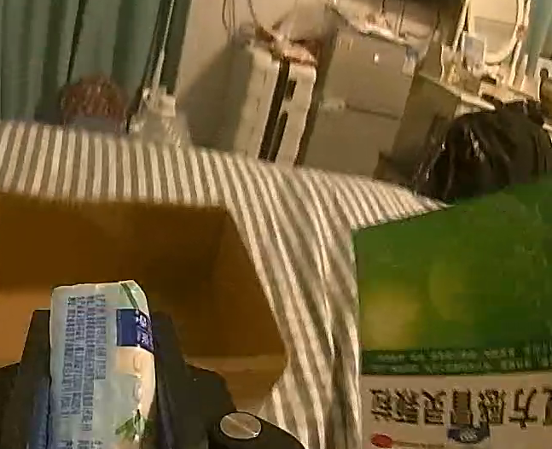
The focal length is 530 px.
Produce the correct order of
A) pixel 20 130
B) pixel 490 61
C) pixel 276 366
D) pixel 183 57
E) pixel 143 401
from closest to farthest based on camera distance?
pixel 143 401 → pixel 276 366 → pixel 20 130 → pixel 183 57 → pixel 490 61

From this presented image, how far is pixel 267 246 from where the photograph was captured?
61.9 centimetres

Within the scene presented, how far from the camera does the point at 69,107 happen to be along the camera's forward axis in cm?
212.2

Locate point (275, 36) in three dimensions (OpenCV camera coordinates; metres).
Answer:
(0.026, -0.757, 2.067)

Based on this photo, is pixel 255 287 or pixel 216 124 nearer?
pixel 255 287

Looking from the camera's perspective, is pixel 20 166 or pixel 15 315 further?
pixel 20 166

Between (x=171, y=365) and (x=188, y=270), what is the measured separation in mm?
403

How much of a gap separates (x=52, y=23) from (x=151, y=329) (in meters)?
2.367

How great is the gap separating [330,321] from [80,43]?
2.097m

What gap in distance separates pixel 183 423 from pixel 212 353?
0.382 m

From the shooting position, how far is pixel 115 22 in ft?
7.231

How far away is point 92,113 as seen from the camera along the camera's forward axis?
2.092 metres

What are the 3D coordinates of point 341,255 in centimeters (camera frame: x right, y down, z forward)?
(8.0, 3.7, 63.3)

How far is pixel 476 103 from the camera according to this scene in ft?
7.170

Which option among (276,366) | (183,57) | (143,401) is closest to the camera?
(143,401)

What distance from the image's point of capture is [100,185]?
0.606 m

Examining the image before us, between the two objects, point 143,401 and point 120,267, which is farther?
point 120,267

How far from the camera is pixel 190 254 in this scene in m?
0.487

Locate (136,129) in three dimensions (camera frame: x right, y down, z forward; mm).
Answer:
(-457, -317, 1685)

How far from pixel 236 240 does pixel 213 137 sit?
6.420 feet

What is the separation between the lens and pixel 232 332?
1.422ft

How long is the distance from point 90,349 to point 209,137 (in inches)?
93.34

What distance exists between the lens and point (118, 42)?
7.386 ft
